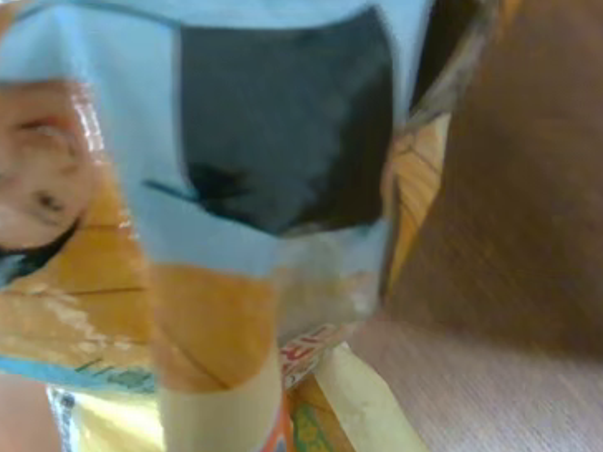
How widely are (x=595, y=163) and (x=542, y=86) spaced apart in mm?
25

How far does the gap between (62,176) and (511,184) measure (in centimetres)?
13.7

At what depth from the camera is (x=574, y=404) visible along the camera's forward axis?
16.8 cm

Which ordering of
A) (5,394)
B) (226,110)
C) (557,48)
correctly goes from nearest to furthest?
(226,110)
(557,48)
(5,394)

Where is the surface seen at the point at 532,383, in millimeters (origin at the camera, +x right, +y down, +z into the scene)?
(69, 48, 171)

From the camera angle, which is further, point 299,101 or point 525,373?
point 525,373

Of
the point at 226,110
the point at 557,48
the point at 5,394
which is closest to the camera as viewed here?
the point at 226,110

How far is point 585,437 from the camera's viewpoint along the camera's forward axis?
0.550 ft

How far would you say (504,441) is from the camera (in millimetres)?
177

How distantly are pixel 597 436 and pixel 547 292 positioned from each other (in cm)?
4.5

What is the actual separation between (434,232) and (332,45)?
4.71 inches

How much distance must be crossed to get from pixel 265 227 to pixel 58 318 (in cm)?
3.2

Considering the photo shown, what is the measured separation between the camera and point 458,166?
0.17 metres

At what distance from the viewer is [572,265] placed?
163 millimetres

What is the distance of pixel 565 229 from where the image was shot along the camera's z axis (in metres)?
0.16

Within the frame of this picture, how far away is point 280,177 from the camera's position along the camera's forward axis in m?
0.06

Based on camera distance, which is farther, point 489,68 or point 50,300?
point 489,68

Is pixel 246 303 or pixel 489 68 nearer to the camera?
pixel 246 303

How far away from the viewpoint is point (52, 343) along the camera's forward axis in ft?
0.23

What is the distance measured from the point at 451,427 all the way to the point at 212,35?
0.16 metres

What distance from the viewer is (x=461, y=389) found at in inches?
7.06

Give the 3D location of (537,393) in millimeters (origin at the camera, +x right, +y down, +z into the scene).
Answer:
(71, 51, 171)

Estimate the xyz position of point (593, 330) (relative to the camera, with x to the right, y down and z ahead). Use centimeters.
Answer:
(8.2, 3.0, 16.3)
